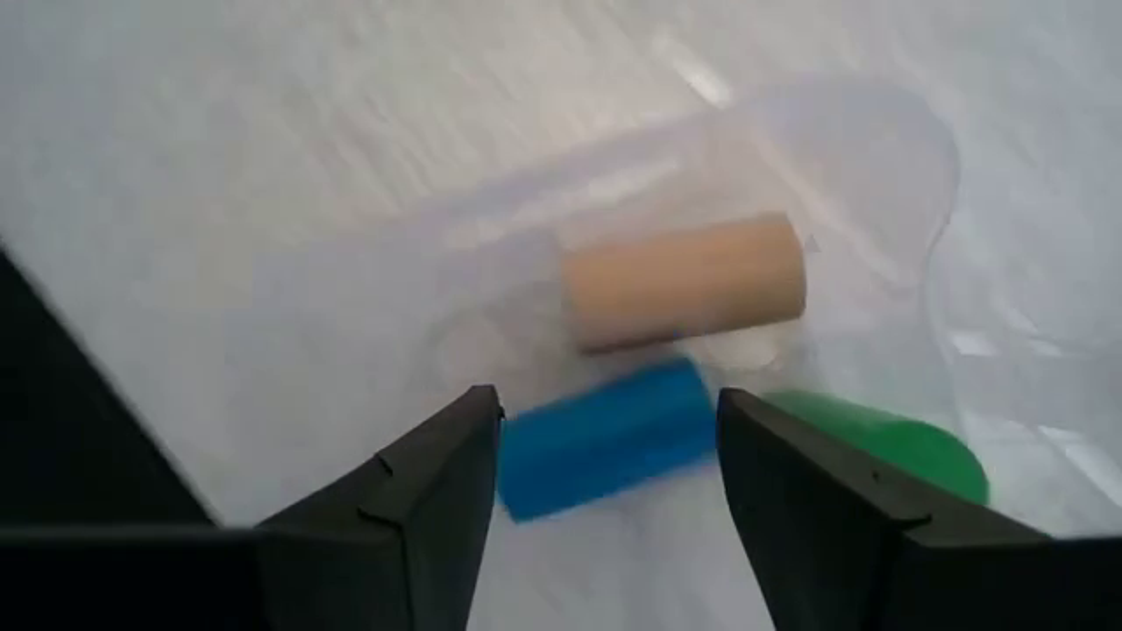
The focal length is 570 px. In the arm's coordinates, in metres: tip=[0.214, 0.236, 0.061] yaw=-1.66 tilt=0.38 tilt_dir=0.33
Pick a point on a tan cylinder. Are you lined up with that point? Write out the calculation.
Tan cylinder: pixel (710, 279)
Going straight down, the gripper lands at: (624, 380)
Gap right in the image ≈ 0.022 m
Gap up in the image ≈ 0.026 m
Image right, in the arm's axes = (cos(yaw), sin(yaw)) = (cos(-1.66), sin(-1.66)) = (-0.089, -0.996)
Image up, in the arm's axes = (-sin(yaw), cos(yaw)) = (0.996, -0.089)
Move = gap right × image right + gap up × image up = 0.022 × (-0.089, -0.996) + 0.026 × (0.996, -0.089) = (0.024, -0.024) m
Goal = tip + move = (0.214, 0.236) + (0.024, -0.024) = (0.238, 0.212) m
Distance to move = √(0.024² + (-0.024)²) = 0.034 m
Lined up (within 0.02 m)? 0.034 ≥ 0.02, so no
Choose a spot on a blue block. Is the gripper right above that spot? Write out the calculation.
Blue block: pixel (609, 437)
Going straight down, the gripper lands at: (624, 380)
Gap right in the image ≈ -0.003 m
Gap up in the image ≈ -0.013 m
Image right, in the arm's axes = (cos(yaw), sin(yaw)) = (cos(-1.66), sin(-1.66)) = (-0.089, -0.996)
Image up, in the arm's axes = (-sin(yaw), cos(yaw)) = (0.996, -0.089)
Move = gap right × image right + gap up × image up = -0.003 × (-0.089, -0.996) + (-0.013) × (0.996, -0.089) = (-0.013, 0.004) m
Goal = tip + move = (0.214, 0.236) + (-0.013, 0.004) = (0.201, 0.240) m
Distance to move = √((-0.013)² + 0.004²) = 0.014 m
Lined up (within 0.02 m)? 0.014 < 0.02, so yes
